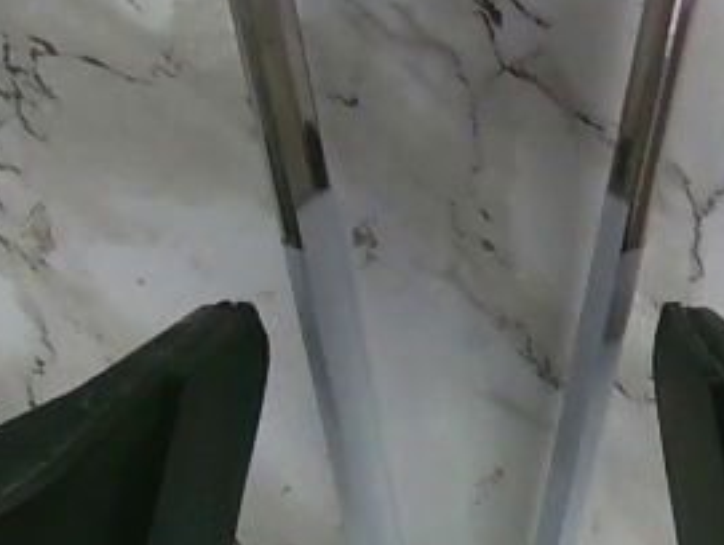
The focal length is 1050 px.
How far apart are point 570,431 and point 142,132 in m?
0.091

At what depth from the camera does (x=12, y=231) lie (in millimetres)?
187

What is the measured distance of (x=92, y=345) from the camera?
7.67 inches

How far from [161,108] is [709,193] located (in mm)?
90

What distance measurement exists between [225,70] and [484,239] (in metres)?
0.050

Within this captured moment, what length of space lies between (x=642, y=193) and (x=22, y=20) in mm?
103

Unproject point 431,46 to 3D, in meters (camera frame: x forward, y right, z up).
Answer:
(0.162, 0.011, 0.035)

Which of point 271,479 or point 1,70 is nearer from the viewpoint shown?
point 1,70

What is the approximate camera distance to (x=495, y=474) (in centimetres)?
19.6

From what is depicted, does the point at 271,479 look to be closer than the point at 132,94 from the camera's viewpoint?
No

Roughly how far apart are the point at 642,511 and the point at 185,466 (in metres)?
0.107

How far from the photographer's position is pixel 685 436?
0.126 m

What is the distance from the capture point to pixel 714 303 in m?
0.175

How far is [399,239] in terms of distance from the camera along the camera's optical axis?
0.583 feet

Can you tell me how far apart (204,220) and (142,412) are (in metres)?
0.076

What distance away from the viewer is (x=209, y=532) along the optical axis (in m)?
0.132

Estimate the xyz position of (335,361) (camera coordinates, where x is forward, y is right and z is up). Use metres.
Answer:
(0.190, -0.004, -0.016)

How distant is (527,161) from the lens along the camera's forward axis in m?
0.169

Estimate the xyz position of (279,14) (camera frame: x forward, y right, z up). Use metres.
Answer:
(0.164, -0.013, 0.040)

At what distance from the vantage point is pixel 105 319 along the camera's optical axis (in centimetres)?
19.2

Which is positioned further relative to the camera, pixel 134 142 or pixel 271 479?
pixel 271 479
